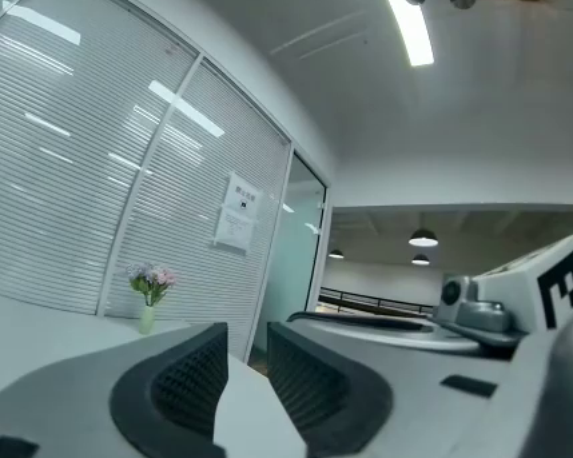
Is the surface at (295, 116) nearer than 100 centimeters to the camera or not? nope
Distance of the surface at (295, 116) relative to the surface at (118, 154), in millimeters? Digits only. 1670
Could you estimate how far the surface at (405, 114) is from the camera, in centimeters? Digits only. 242.0
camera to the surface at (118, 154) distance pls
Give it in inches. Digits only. 26.6
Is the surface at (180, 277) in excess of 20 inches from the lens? yep
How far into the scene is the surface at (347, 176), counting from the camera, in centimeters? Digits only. 261.1
